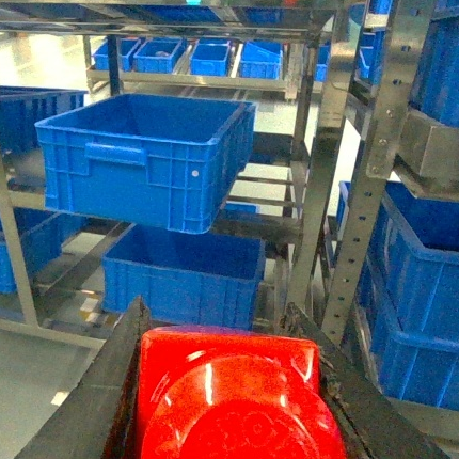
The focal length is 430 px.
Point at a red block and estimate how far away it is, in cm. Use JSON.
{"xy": [227, 395], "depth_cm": 6.4}
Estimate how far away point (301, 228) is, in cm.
81.1
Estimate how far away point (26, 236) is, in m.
1.016
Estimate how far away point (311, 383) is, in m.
0.072
